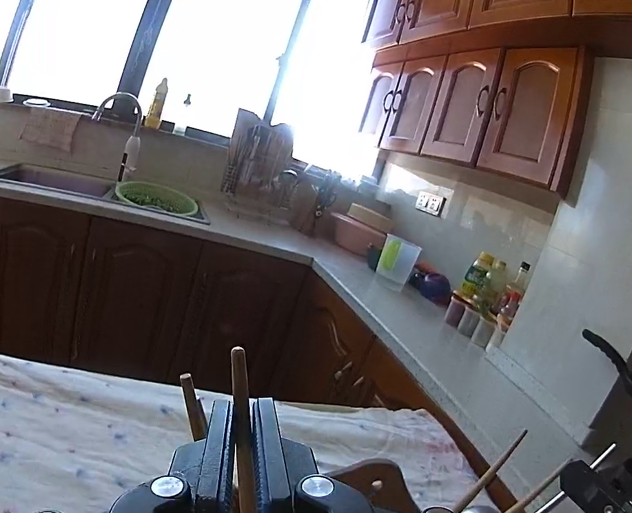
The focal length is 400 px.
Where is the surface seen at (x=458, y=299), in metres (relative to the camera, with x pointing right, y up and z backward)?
(0.422, -0.113, -1.120)

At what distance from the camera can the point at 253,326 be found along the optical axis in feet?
4.26

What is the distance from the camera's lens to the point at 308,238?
1.60m

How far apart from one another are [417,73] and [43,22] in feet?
5.47

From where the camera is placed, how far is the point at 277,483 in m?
0.07

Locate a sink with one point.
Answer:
[51,181]

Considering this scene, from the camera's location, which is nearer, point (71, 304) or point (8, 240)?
point (8, 240)

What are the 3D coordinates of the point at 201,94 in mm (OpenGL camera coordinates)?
(-489, 759, -1679)

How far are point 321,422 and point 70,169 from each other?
145.0 centimetres

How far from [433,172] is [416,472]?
141.7 cm

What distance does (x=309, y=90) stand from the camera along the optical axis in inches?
73.24

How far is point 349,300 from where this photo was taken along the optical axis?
1.02 meters

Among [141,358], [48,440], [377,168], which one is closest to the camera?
[48,440]

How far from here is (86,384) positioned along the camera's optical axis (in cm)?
38.5

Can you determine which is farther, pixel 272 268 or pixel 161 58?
pixel 161 58

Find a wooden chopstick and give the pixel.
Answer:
(239,395)

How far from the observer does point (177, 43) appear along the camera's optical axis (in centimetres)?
157.6

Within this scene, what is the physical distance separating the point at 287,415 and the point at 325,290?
0.68 metres

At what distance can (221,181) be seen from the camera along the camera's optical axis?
5.342 feet
